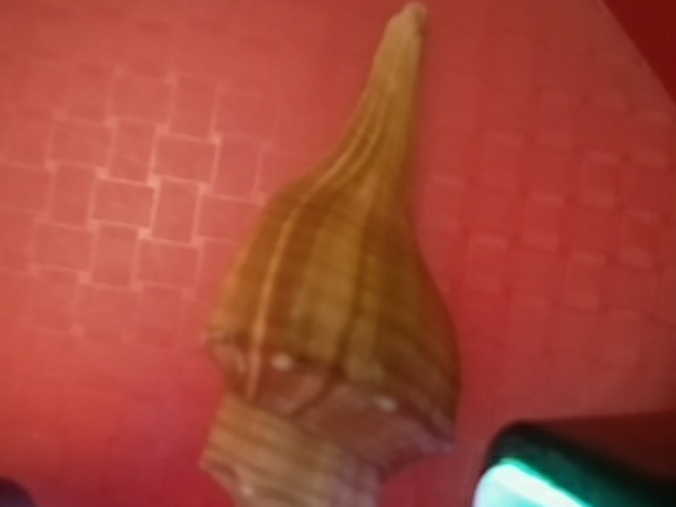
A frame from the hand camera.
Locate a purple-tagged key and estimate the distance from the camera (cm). I don't see a purple-tagged key.
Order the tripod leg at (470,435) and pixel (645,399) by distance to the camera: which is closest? I don't see the tripod leg anywhere in the frame.
